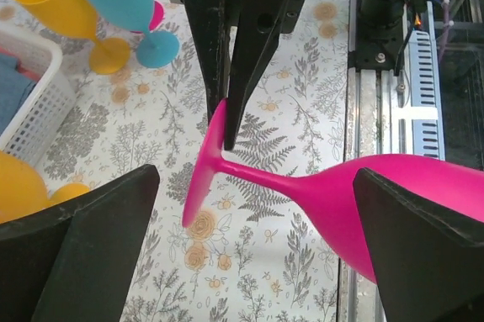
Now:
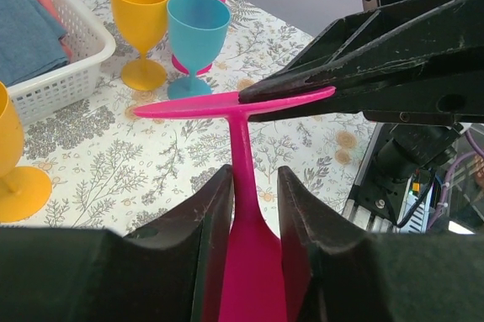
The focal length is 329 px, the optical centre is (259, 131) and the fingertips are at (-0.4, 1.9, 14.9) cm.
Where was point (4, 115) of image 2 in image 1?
[1, 170]
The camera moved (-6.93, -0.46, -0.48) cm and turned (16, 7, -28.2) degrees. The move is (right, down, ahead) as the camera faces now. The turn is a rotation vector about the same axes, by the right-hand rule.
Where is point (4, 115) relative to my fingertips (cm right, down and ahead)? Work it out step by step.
In image 1: (1, 170)
Lens distortion: small
With the camera's turn undone = (1, 170) rotated by (-16, -7, 28.2) degrees = (-85, 115)
Parallax in x = -85 - 4 = -89 px
Pixels from centre = -85 - 259 = -344 px
Depth = (focal length * move right - pixels from centre * move ahead) / parallax = (329 * (-6.93) - (-344) * (-0.48)) / (-89) = (-2279.97 - 165.12) / (-89) = -2445.09 / (-89) = 27.5 cm
Right of the camera: about -21.7 cm
Down from the camera: about -1.3 cm
Offset = (right, down, depth) - fingertips = (-21.7, -1.3, 27.5) - (-0.4, 1.9, 14.9) = (-21.3, -3.2, 12.6) cm
Between the fingers? no
